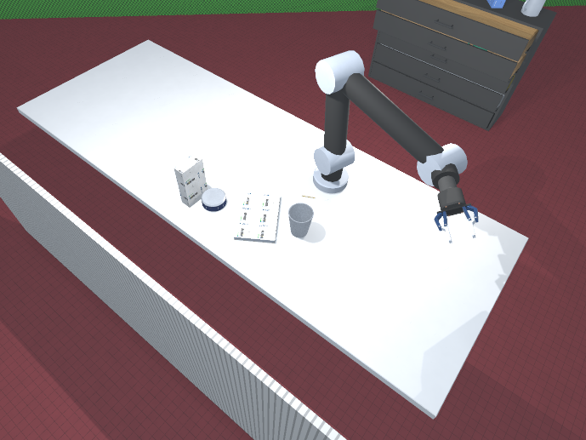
* **which farther point column 429, row 19 or the book @ column 257, row 217:** point column 429, row 19
* **the can @ column 213, row 199 distance from lens (metres):** 1.43
* **the cup @ column 300, row 215 depth (from camera) (metres):** 1.39
* **the box @ column 190, row 180 camera distance (metres):** 1.37
